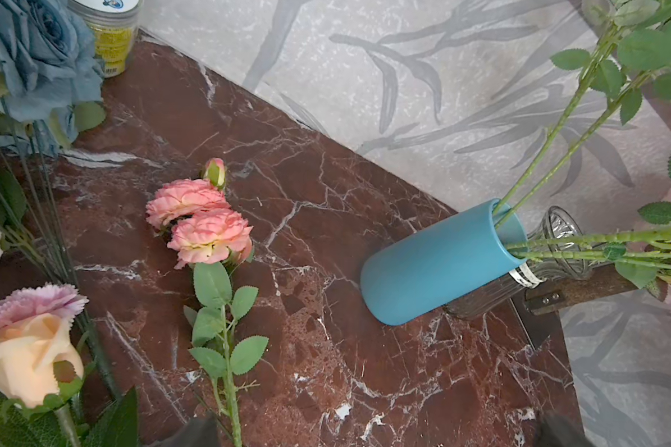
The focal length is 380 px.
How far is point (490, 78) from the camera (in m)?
0.547
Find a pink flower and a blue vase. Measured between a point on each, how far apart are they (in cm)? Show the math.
Pink flower: pixel (208, 235), depth ≈ 35.0 cm
Blue vase: pixel (448, 259), depth ≈ 42.0 cm
Difference across the image ≈ 23.7 cm
Depth difference = 42.0 - 35.0 = 7.0 cm
Total distance = √(difference across the image² + depth difference²) = √(23.7² + 7.0²) = 24.7 cm
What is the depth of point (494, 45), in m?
0.507
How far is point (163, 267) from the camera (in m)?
0.381
